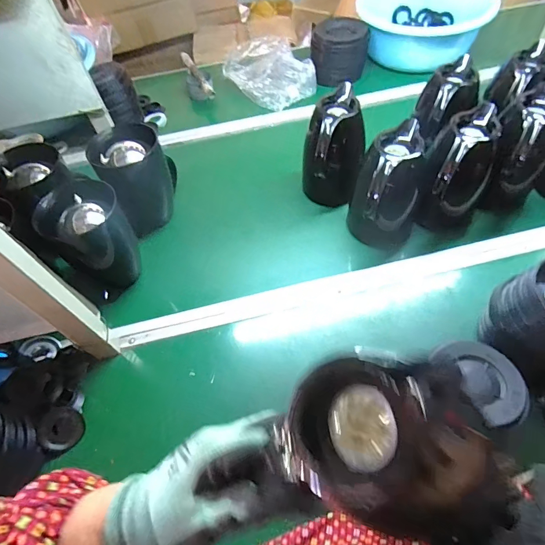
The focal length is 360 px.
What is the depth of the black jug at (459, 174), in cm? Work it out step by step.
Endpoints: (481, 101), (454, 229)
Actual span ≈ 23.9 cm
Apparent span = √((481 - 454)² + (229 - 101)²) = 131 px
Distance = focal length × actual span / apparent span = 360 × 23.9 / 131 = 65.7 cm
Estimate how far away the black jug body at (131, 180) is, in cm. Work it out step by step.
Endpoints: (106, 130), (167, 223)
Actual span ≈ 22.1 cm
Apparent span = √((167 - 106)² + (223 - 130)²) = 111 px
Distance = focal length × actual span / apparent span = 360 × 22.1 / 111 = 71.7 cm
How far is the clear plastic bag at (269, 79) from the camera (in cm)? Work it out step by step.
Endpoints: (240, 45), (305, 99)
Actual span ≈ 24.5 cm
Apparent span = √((305 - 240)² + (99 - 45)²) = 85 px
Distance = focal length × actual span / apparent span = 360 × 24.5 / 85 = 103.8 cm
